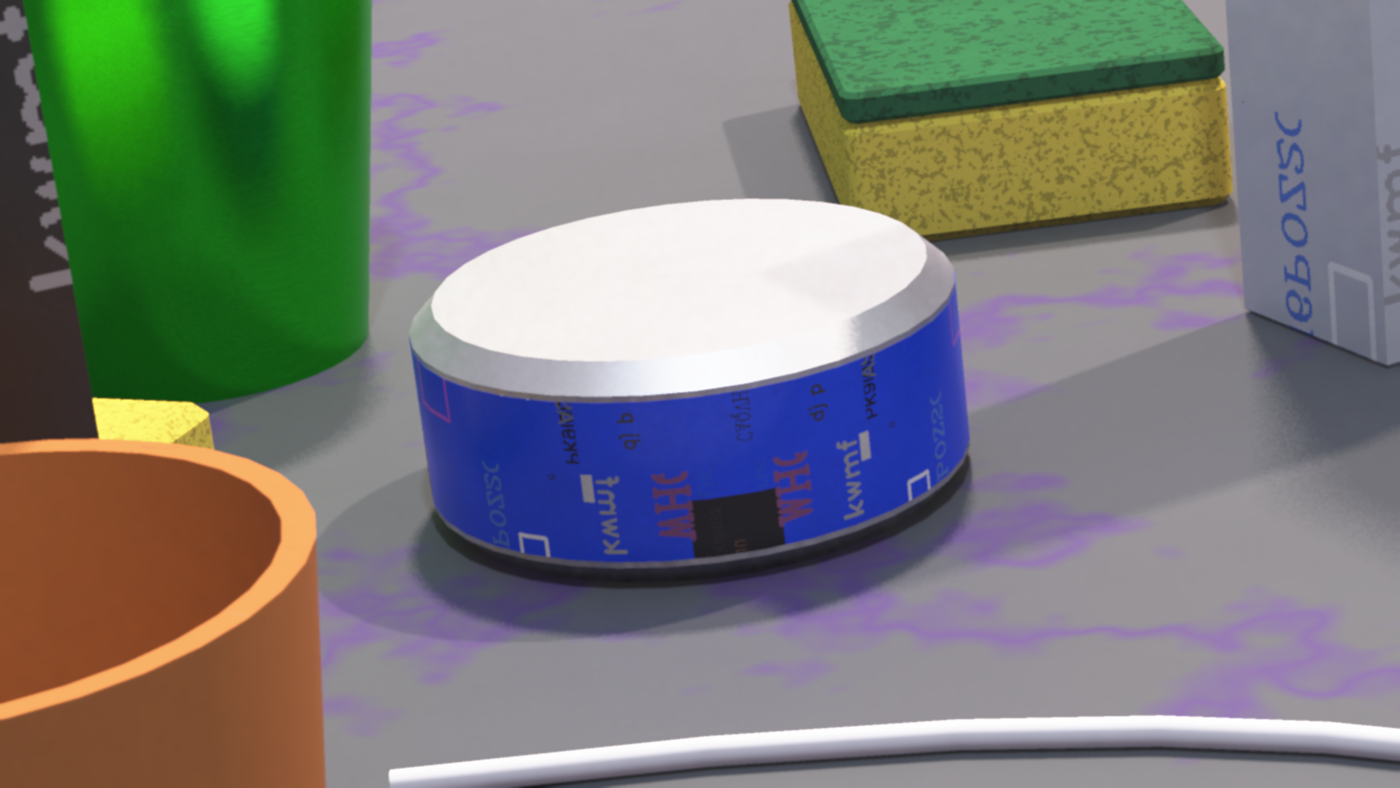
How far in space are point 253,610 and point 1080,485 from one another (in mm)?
276

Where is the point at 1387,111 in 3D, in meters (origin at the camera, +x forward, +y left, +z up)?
(0.583, -0.109, 0.045)

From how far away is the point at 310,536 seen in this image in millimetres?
319

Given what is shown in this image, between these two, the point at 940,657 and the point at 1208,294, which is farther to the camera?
the point at 1208,294

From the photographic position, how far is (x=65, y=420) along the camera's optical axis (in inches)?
14.43

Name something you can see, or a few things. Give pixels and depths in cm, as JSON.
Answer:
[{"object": "can", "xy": [691, 389], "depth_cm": 53.1}]

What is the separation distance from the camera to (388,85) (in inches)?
33.09

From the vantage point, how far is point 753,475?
536mm

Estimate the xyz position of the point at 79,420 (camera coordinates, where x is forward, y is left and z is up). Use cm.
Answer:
(36.7, 6.2, -0.3)

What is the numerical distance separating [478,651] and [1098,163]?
0.203 metres

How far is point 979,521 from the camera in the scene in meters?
0.554

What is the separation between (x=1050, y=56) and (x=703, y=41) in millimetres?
176

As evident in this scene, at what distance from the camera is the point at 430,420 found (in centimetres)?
56.0

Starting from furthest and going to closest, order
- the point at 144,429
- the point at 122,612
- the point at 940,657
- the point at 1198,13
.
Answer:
1. the point at 1198,13
2. the point at 144,429
3. the point at 940,657
4. the point at 122,612

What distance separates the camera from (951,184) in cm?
68.1

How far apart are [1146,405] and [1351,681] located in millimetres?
112

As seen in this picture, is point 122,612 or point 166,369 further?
point 166,369

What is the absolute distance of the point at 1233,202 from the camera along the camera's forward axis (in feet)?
2.260
